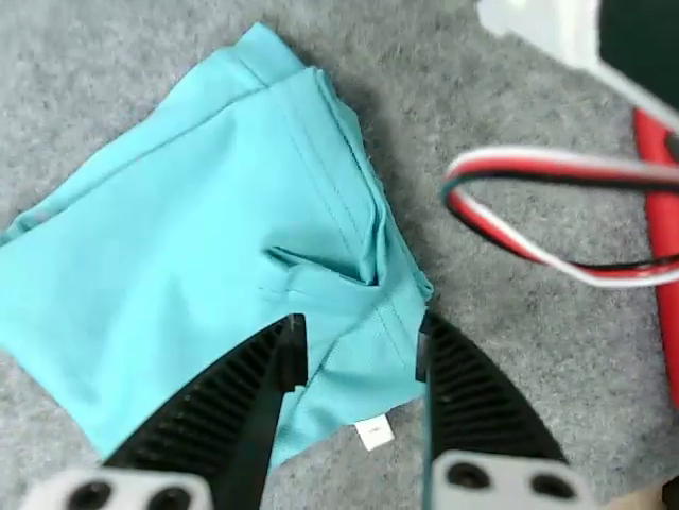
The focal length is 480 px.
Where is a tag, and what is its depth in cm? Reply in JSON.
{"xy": [372, 435], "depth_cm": 22.0}
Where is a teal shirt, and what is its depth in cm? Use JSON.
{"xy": [211, 266], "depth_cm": 21.0}
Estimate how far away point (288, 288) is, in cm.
20.9
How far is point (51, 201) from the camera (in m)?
0.213
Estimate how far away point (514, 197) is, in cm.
20.1
